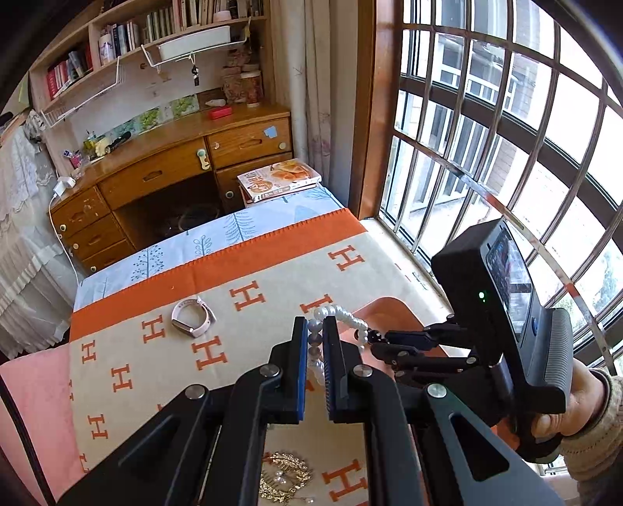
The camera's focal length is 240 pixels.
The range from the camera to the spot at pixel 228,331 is 32.4 cm.
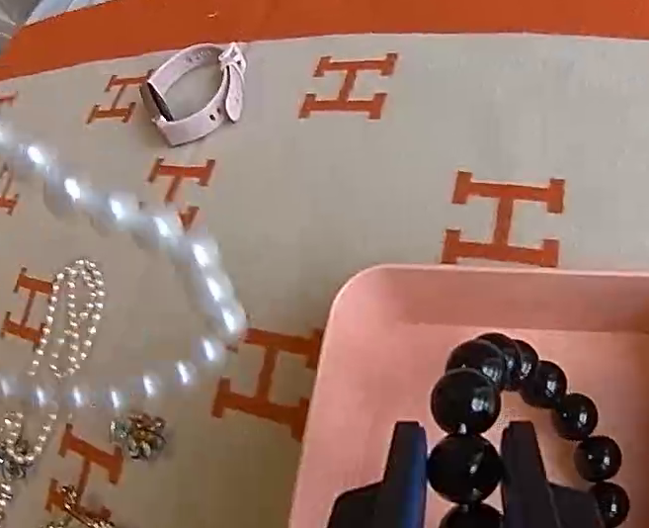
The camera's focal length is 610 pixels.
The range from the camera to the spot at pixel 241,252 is 27.5 cm.
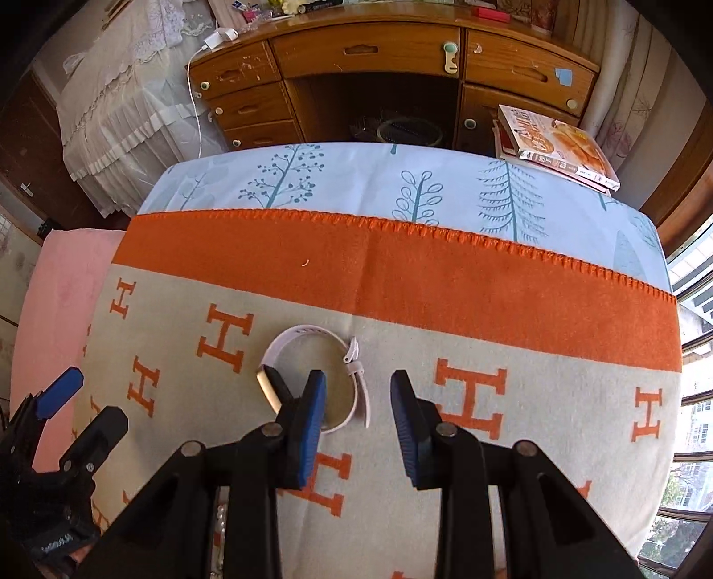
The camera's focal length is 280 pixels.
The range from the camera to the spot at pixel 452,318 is 16.5 cm.
